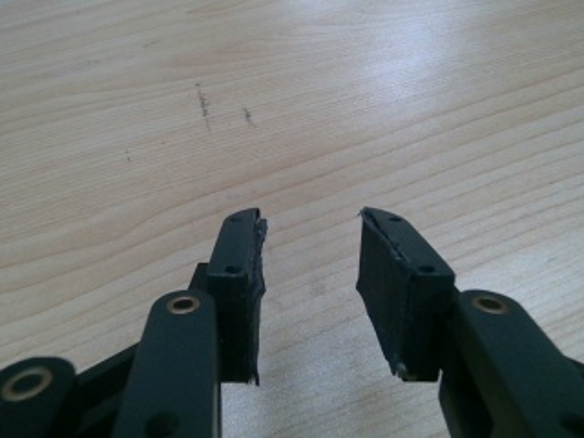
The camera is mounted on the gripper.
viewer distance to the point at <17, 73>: 242 millimeters
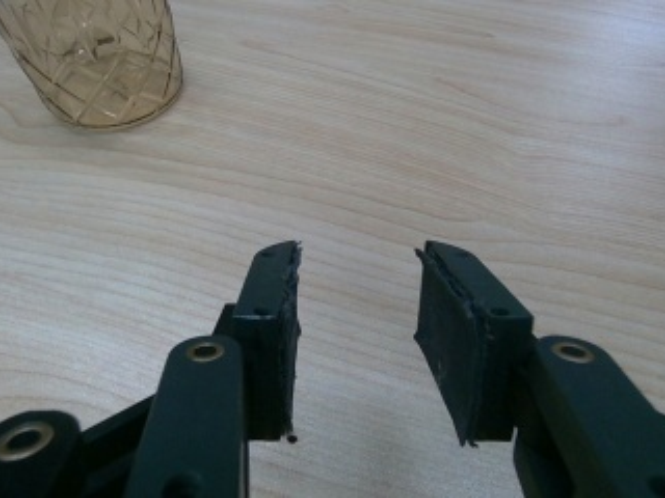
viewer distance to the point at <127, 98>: 210 millimeters
